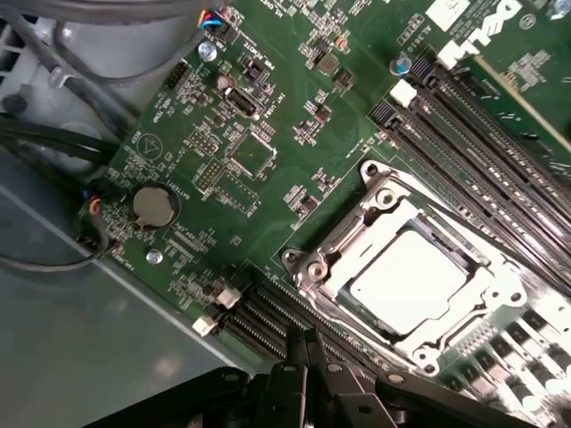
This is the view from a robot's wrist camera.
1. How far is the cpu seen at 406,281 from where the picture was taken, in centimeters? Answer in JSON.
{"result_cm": 16.7}
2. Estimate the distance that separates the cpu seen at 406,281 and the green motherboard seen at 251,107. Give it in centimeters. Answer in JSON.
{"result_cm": 10.6}
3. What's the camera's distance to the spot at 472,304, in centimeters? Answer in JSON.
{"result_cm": 16.9}
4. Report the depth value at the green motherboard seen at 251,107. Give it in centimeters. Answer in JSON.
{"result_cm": 14.7}
